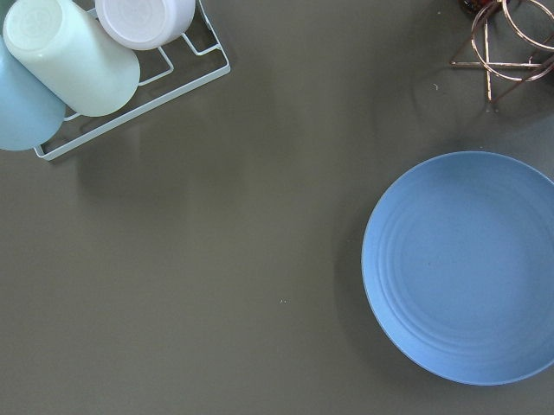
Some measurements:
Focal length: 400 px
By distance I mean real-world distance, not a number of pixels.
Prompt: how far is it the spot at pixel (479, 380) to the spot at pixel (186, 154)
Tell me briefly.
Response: Looks like 37.4 cm.

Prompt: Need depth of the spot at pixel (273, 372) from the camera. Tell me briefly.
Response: Approximately 41.1 cm.

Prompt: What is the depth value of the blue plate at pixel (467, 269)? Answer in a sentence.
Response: The depth is 41.5 cm.

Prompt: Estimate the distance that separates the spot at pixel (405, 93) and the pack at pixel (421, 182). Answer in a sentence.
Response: I'd need a view that shows the pack, and this one doesn't.

